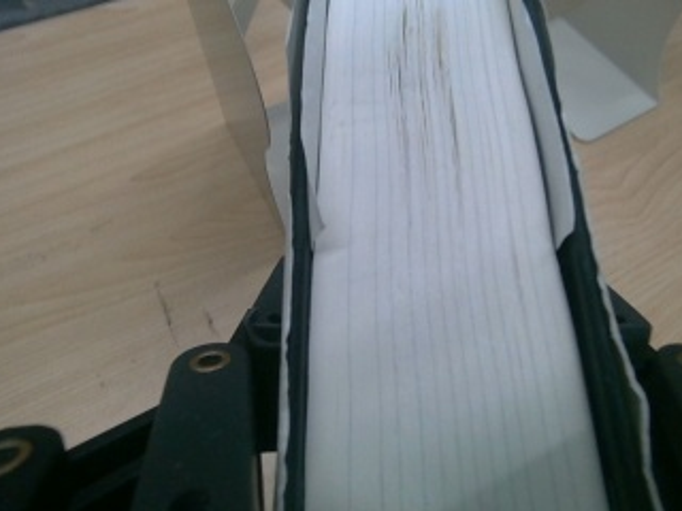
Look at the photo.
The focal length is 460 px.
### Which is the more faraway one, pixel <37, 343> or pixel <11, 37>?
Pixel <11, 37>

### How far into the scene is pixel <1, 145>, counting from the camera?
Approximately 33.2 cm

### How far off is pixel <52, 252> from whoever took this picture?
Approximately 29.5 cm

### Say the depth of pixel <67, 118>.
Approximately 34.3 cm

